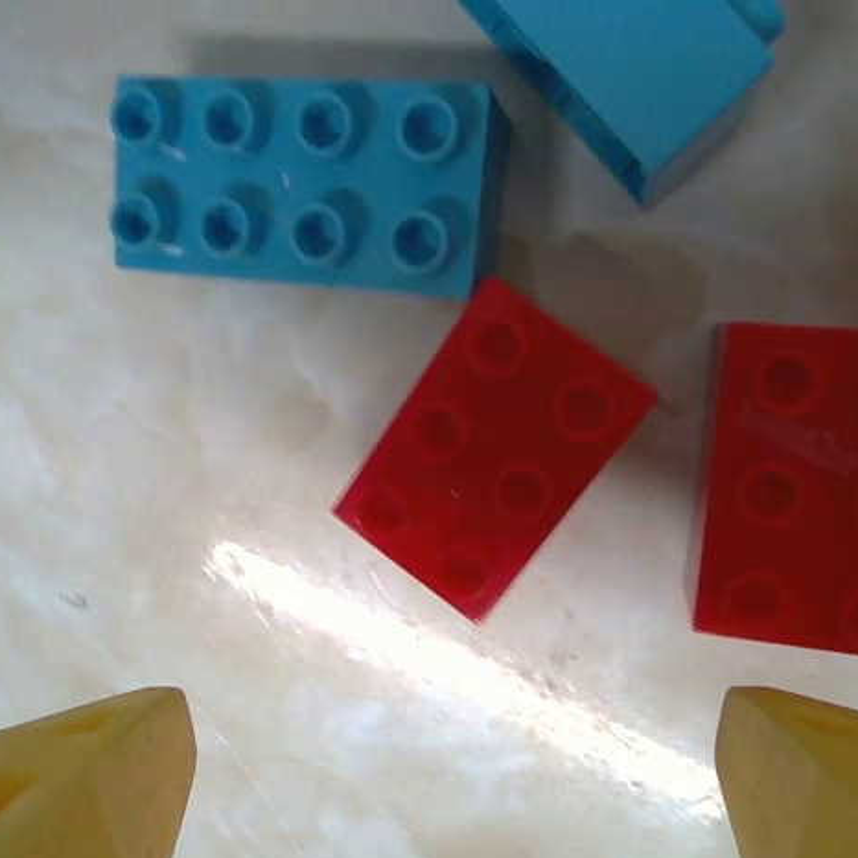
> How wide is the red lego at (518, 409), for grasping purposes?
approximately 31 mm
> how long the red lego at (518, 409) is?
approximately 46 mm
> How much is the distance from the blue lego at (306, 183) to the red lego at (518, 409)?
approximately 49 mm
